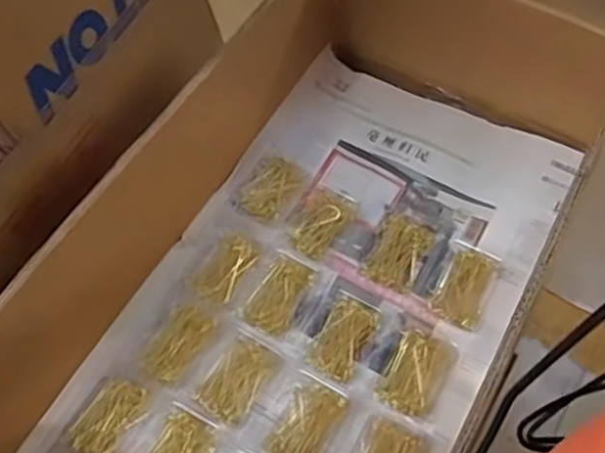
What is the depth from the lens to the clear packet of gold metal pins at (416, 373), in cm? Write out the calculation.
Opposite edges: (434, 336), (399, 412)
Real size across the view ≈ 7.3 cm
Size in pixels = sqrt((434 - 399)^2 + (412 - 336)^2) = 84 px
Focal length ≈ 670 px
Distance from the camera = focal length * real size / size in pixels = 670 * 7.3 / 84 = 58.2 cm
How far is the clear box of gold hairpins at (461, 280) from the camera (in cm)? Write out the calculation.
Opposite edges: (479, 249), (449, 324)
Real size across the view ≈ 7.5 cm
Size in pixels = sqrt((479 - 449)^2 + (324 - 249)^2) = 81 px
Distance from the camera = focal length * real size / size in pixels = 670 * 7.5 / 81 = 62.0 cm
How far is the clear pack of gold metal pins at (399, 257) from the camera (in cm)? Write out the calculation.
Opposite edges: (416, 219), (382, 285)
Real size across the view ≈ 7.1 cm
Size in pixels = sqrt((416 - 382)^2 + (285 - 219)^2) = 74 px
Distance from the camera = focal length * real size / size in pixels = 670 * 7.1 / 74 = 64.3 cm
